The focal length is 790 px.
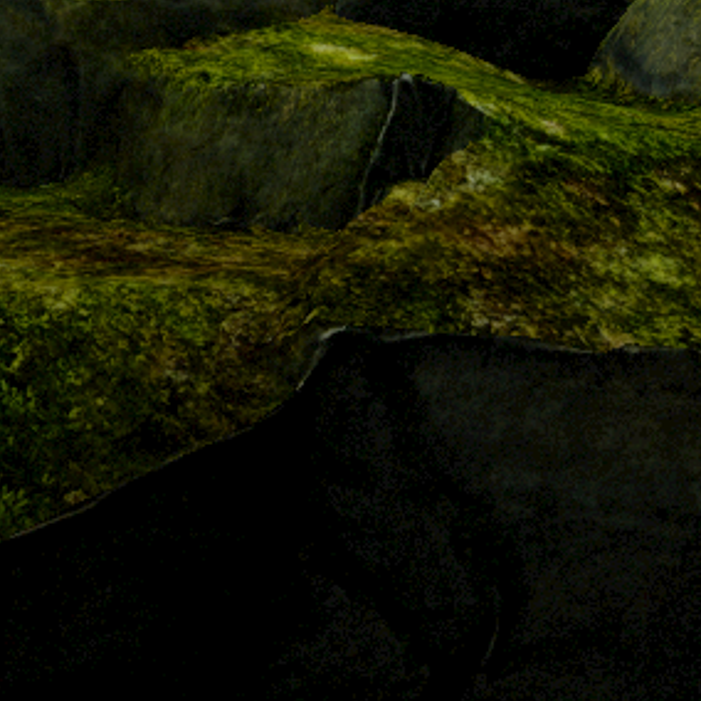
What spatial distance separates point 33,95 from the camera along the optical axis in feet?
8.68

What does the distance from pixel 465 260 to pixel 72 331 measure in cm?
65

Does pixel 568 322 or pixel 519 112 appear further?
pixel 519 112

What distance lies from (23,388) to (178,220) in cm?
122

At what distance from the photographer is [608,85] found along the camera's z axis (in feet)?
9.65

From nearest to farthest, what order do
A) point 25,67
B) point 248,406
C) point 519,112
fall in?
point 248,406, point 519,112, point 25,67

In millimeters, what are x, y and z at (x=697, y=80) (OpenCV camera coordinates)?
(1069, -826, 2331)

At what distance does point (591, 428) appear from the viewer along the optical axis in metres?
1.31

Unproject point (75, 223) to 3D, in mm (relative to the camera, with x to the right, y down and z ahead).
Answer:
(-655, -304, 2086)

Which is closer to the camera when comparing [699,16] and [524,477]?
[524,477]

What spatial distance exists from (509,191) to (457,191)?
0.11 meters

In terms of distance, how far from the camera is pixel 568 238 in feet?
4.93

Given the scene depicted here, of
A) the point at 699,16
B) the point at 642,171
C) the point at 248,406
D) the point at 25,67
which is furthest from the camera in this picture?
the point at 25,67

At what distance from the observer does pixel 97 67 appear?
8.81 feet

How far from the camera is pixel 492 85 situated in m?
2.34

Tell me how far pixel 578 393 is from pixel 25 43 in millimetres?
2142

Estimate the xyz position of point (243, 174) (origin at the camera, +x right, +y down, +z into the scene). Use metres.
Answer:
(-0.27, -0.47, 2.24)

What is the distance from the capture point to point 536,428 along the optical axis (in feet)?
4.34

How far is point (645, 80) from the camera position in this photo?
2.63 m

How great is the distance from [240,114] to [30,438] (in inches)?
53.6

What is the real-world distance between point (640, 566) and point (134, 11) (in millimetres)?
2365

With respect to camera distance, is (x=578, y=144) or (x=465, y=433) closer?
(x=465, y=433)

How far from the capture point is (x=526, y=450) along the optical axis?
4.37 ft
